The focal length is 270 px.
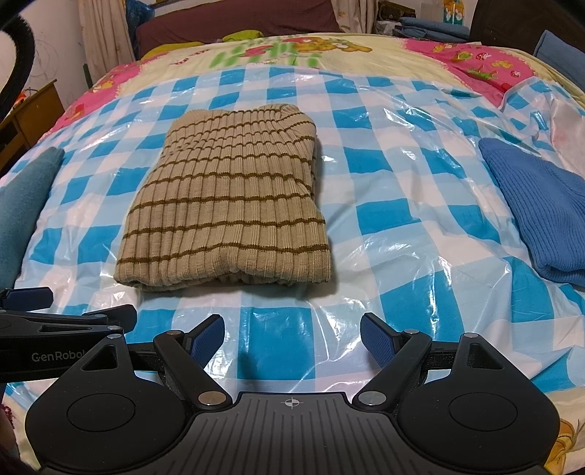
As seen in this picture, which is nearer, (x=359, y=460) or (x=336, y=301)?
(x=359, y=460)

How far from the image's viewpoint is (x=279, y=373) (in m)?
0.177

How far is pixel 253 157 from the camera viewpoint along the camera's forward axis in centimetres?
24.7

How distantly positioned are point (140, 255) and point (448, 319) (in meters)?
0.241

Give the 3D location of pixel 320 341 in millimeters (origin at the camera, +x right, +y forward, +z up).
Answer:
(20, 191, -65)

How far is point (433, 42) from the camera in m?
0.794

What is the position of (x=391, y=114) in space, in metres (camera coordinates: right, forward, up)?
(0.153, 0.368, 0.215)

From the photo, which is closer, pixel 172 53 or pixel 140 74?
pixel 140 74

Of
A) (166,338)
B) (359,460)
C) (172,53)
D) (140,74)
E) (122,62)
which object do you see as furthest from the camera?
(122,62)

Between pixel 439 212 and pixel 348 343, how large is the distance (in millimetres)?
169

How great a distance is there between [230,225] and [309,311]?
0.090 metres

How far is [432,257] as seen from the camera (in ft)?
0.609

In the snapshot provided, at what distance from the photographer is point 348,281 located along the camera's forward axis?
0.214 meters

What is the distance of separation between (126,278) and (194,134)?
0.202m

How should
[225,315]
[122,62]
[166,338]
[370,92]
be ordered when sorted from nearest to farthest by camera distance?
1. [166,338]
2. [225,315]
3. [370,92]
4. [122,62]

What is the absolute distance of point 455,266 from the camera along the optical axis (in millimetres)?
175

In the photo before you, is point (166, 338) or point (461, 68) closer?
point (166, 338)

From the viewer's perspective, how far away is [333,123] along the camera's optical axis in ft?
1.207

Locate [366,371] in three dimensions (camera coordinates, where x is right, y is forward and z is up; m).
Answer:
(0.051, 0.174, -0.084)

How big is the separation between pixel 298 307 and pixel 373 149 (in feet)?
0.785

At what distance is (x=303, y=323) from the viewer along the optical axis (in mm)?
199

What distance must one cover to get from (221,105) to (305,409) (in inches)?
19.97

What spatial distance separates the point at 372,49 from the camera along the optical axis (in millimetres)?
704
